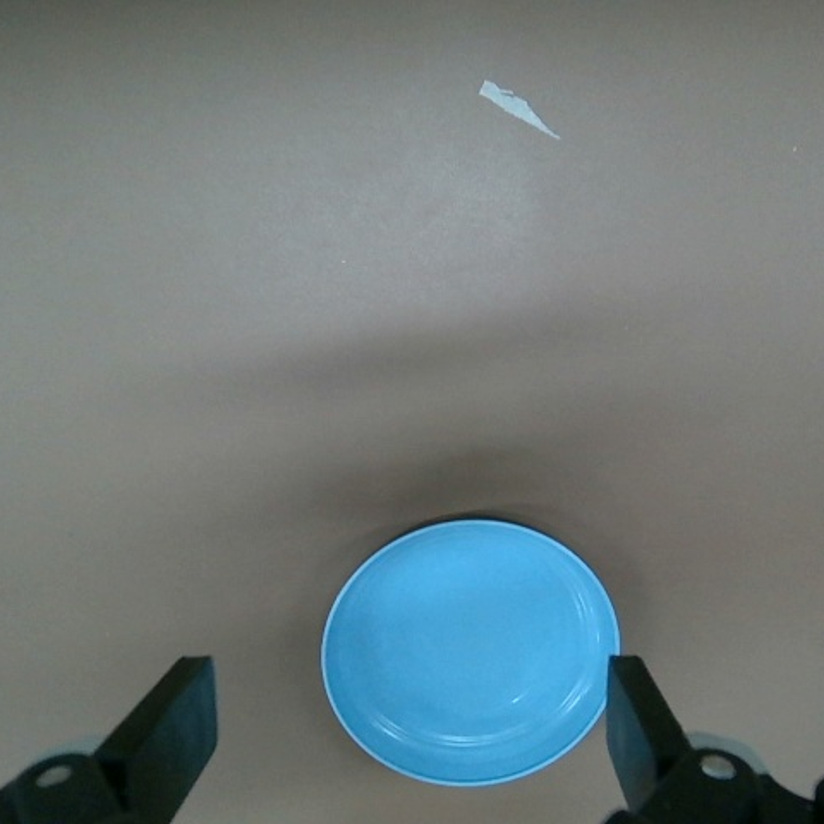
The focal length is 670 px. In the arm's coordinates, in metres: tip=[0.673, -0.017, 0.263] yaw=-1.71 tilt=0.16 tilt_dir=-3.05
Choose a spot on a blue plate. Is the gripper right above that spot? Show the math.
Blue plate: at (471, 648)
Going straight down, the gripper lands at: (422, 414)
Error right in the image ≈ 0.028 m
Error up in the image ≈ -0.165 m
Image right, in the arm's axes = (cos(yaw), sin(yaw)) = (cos(-1.71), sin(-1.71)) = (-0.139, -0.990)
Image up, in the arm's axes = (-sin(yaw), cos(yaw)) = (0.990, -0.139)
Move = error right × image right + error up × image up = 0.028 × (-0.139, -0.990) + (-0.165) × (0.990, -0.139) = (-0.167, -0.005) m
Goal = tip + move = (0.673, -0.017) + (-0.167, -0.005) = (0.506, -0.022) m
Length of the move = √((-0.167)² + (-0.005)²) = 0.167 m
Lined up (within 0.02 m)? 0.167 ≥ 0.02, so no
